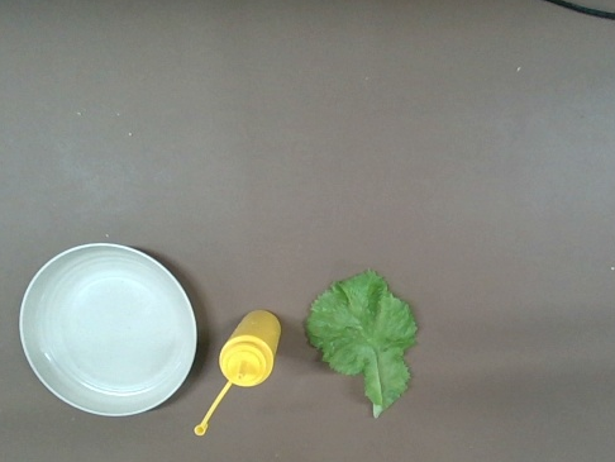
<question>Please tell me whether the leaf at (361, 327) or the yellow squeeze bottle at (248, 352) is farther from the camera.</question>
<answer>The leaf</answer>
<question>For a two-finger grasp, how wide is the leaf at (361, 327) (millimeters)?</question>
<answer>139 mm</answer>
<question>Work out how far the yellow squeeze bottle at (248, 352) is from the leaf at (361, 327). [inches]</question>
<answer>6.1 in</answer>
